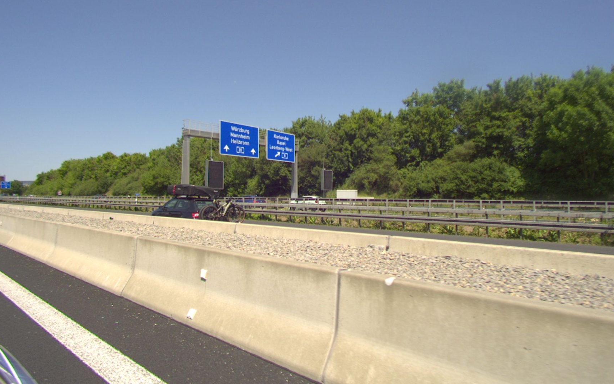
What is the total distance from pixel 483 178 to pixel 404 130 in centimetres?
1144

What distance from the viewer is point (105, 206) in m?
43.4

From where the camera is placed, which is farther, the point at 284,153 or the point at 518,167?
the point at 284,153

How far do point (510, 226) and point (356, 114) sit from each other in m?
37.7

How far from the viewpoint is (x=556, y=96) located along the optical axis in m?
31.0

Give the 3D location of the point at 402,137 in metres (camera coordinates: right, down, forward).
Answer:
(11.51, -6.43, 43.98)

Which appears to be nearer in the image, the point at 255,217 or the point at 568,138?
the point at 255,217

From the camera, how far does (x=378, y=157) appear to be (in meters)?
44.5

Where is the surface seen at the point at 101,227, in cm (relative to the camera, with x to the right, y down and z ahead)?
(-509, 85, 866)

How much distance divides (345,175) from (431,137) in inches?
582

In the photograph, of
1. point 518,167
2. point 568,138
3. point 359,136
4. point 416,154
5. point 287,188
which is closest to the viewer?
point 568,138

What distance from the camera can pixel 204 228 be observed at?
8214mm

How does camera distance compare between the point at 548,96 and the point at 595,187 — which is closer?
the point at 595,187

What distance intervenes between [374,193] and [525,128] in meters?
16.7

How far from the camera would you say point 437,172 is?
39.1 metres

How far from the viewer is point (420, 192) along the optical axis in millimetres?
41386

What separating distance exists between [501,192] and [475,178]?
2.63 m

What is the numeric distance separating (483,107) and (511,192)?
9.91 metres

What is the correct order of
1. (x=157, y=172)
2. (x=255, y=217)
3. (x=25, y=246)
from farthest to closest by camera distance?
1. (x=157, y=172)
2. (x=255, y=217)
3. (x=25, y=246)

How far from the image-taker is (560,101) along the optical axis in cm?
3084

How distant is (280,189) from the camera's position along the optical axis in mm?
55992

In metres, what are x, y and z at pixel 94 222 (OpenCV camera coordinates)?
(-6.27, 0.88, 10.29)

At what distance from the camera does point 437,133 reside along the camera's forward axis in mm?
39808
